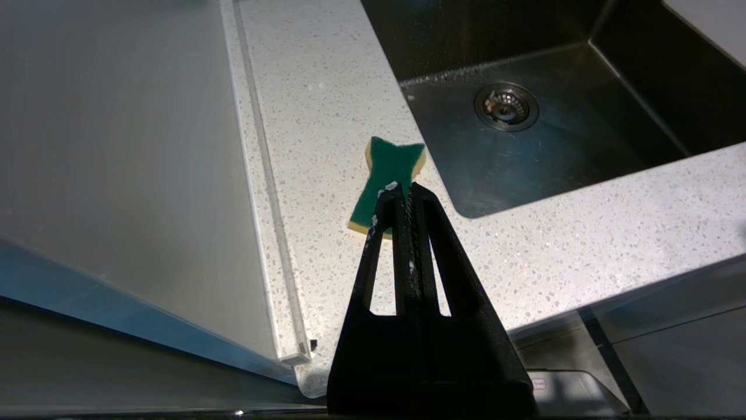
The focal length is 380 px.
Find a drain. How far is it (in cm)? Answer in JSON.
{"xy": [506, 105], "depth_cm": 70.8}
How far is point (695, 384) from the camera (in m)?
0.806
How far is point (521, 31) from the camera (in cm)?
70.7
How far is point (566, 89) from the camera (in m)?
0.721
